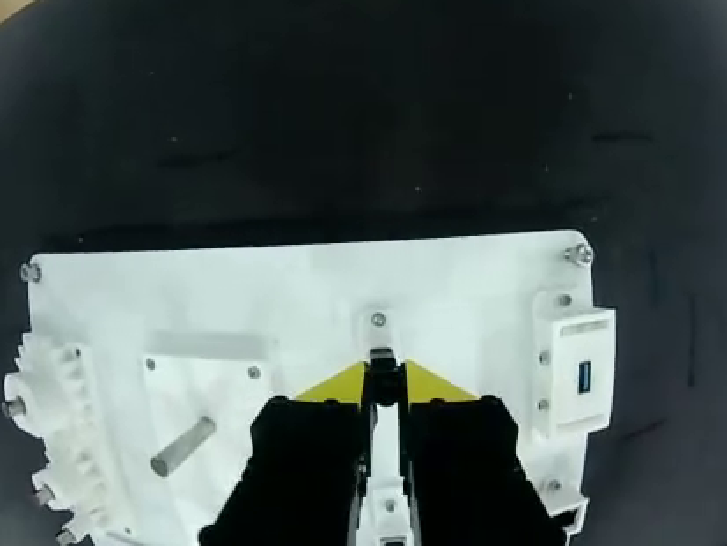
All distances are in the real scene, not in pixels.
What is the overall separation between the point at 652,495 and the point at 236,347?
9.50 inches

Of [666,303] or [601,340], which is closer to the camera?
[601,340]

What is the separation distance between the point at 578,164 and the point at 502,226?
4.9 centimetres

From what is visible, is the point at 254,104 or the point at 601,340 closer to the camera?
the point at 601,340

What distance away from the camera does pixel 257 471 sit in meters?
0.068

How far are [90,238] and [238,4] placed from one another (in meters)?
0.143

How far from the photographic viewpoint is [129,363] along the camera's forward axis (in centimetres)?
14.7

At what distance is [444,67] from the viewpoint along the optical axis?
146 mm

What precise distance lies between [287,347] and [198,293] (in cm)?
4.4

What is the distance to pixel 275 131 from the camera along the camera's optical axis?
0.489 feet

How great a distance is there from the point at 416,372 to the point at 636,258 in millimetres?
125

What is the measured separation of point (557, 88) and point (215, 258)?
6.80 inches

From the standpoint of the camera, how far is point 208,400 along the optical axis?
0.141 m

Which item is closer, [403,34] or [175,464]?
[175,464]

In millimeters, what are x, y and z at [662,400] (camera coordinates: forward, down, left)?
(141, 74, -154)

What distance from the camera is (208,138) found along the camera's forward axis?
0.494ft

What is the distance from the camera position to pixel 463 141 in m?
0.146

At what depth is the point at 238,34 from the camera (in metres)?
0.150

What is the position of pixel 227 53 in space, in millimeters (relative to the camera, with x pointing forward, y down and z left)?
(150, -104, 69)

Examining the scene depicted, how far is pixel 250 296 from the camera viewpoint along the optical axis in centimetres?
14.5

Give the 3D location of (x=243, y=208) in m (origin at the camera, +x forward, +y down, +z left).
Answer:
(0.150, -0.026, 0.051)
